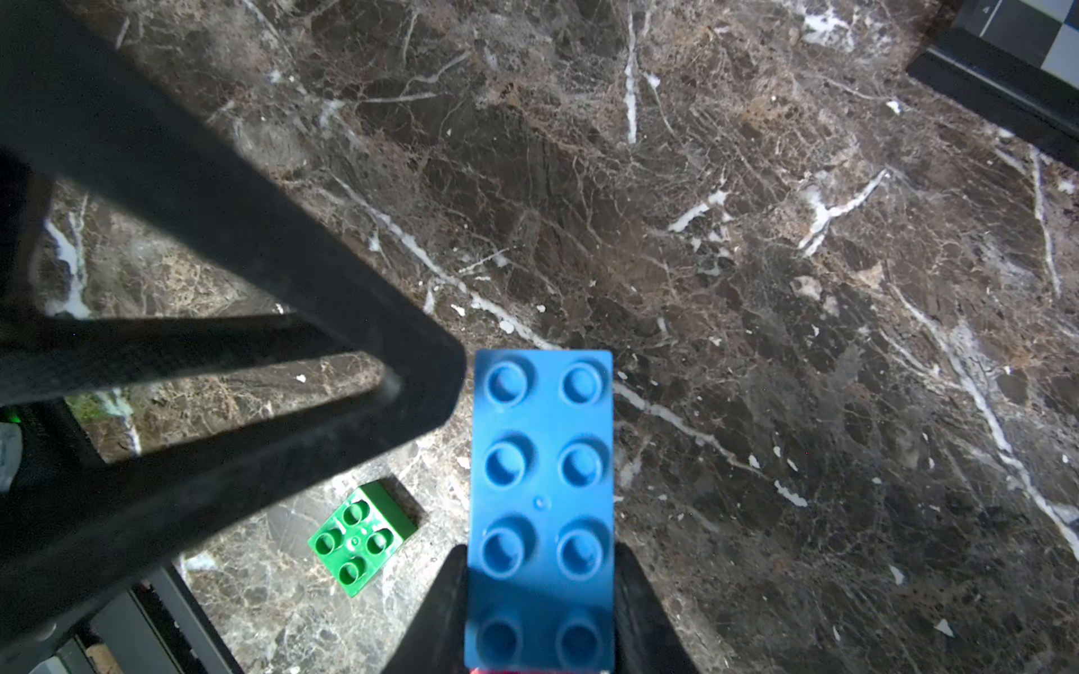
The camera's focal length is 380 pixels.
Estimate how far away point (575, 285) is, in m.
0.209
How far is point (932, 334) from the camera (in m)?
0.202
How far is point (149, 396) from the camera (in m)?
0.200
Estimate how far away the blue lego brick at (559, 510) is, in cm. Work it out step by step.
Physical size ≈ 2.9 cm
Opposite edges: (471, 510), (612, 511)
Size in pixels = √((612 - 471)² + (511 - 510)²) = 141 px
Depth = focal length · physical size / size in pixels = 380 · 2.9 / 141 = 7.8 cm
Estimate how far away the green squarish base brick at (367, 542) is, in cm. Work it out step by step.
Physical size ≈ 3.1 cm
Opposite edges: (335, 511), (386, 560)
Size in pixels = √((386 - 335)² + (560 - 511)²) = 71 px
Depth = focal length · physical size / size in pixels = 380 · 3.1 / 71 = 16.6 cm
